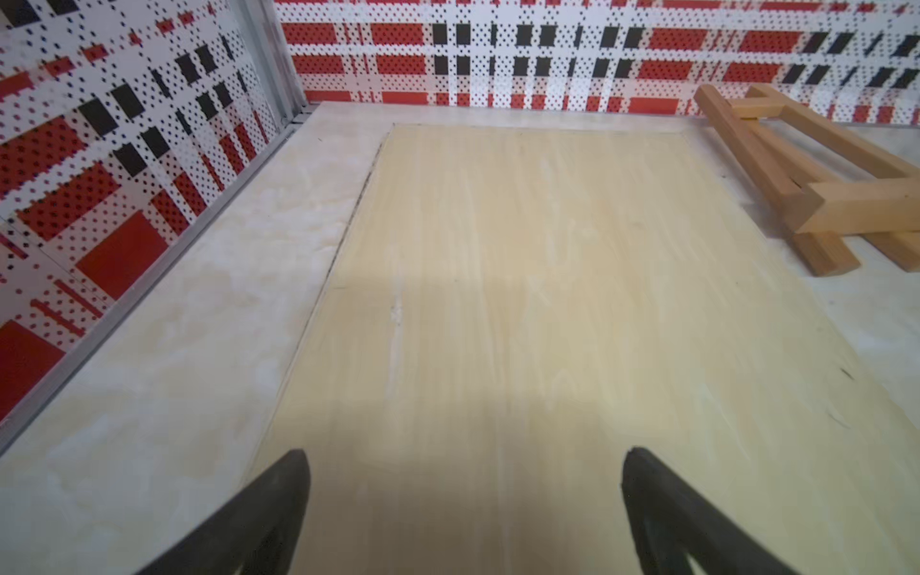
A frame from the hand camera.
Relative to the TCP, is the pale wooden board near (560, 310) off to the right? Yes.
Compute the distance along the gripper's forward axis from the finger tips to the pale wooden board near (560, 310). 0.105 m from the fingertips.
